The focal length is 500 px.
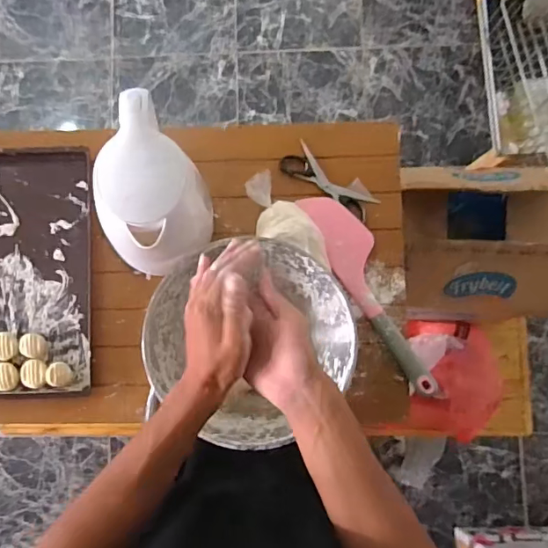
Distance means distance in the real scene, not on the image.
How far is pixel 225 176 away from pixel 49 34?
1.21 meters

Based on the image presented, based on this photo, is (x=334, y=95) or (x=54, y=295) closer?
(x=54, y=295)

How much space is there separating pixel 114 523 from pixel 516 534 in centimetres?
127.3

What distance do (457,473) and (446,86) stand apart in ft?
3.72

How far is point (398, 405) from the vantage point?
0.73 meters

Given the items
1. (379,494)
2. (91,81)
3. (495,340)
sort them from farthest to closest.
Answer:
(91,81)
(495,340)
(379,494)

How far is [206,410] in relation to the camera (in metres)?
0.47

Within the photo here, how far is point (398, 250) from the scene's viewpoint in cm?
75.4

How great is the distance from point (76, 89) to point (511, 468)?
68.36 inches

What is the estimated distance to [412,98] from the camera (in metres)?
1.64

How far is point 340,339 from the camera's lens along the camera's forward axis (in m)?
0.66

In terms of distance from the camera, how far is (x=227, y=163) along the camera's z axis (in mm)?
756

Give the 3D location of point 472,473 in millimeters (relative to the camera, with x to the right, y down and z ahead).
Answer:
(554, 576, 1477)

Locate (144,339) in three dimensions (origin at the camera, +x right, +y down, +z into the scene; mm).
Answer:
(-166, 84, 613)

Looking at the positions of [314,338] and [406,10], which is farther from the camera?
[406,10]

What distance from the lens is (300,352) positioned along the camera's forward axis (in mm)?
461

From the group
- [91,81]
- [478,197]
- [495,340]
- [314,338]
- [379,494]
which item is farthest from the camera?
[91,81]

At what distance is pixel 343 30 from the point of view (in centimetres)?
164.0

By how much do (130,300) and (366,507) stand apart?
43.8cm

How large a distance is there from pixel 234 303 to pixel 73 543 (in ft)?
0.84

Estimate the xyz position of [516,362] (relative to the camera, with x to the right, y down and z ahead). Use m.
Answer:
(0.522, 0.203, 1.179)

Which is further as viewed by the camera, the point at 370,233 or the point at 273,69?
the point at 273,69

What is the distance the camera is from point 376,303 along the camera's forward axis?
0.73 m
